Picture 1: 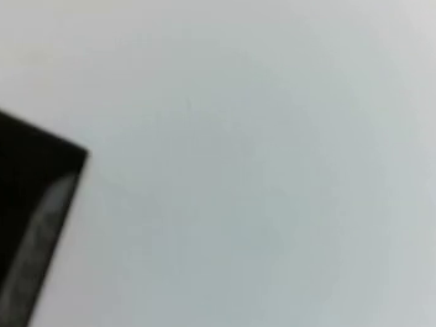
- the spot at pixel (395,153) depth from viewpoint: 37.0 centimetres
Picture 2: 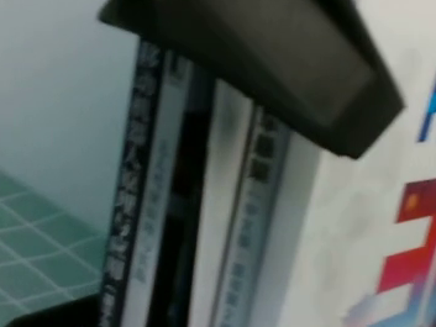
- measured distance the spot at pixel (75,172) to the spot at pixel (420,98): 44.2 centimetres
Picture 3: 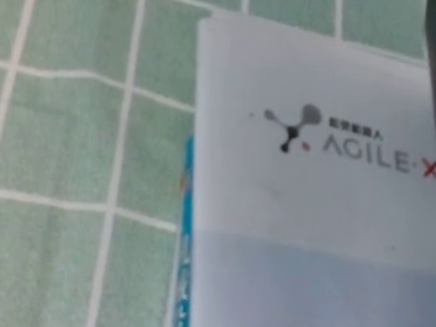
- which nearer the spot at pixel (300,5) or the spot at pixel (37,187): the spot at pixel (37,187)
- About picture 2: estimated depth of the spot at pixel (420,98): 26.0 centimetres
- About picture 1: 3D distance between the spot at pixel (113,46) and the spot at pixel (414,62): 14.4 centimetres
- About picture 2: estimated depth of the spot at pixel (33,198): 67.2 centimetres
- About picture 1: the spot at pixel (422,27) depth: 36.2 centimetres
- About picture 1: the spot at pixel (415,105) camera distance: 36.7 centimetres
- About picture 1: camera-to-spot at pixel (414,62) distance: 36.4 centimetres
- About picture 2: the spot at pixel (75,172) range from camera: 65.6 centimetres
